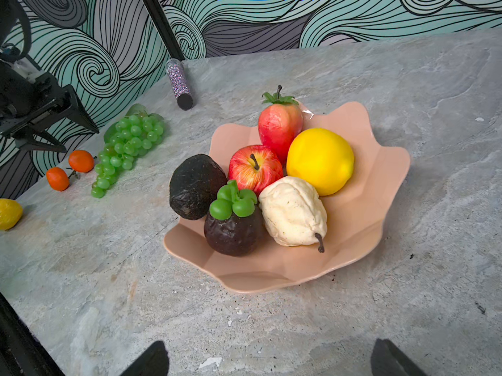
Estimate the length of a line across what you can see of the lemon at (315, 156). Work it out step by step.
Actual span ≈ 7.3 cm
Edge pixels: (292, 141), (349, 178)
Apparent span = √((349 − 292)² + (178 − 141)²) = 68 px
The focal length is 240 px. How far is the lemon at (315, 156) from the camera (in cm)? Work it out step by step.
Depth = focal length × actual span ÷ apparent span = 240 × 7.3 ÷ 68 = 25.8 cm
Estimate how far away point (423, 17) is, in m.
0.476
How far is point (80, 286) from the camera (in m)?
0.327
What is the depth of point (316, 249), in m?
0.228
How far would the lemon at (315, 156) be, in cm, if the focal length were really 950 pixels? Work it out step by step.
Depth = focal length × actual span ÷ apparent span = 950 × 7.3 ÷ 68 = 102.0 cm
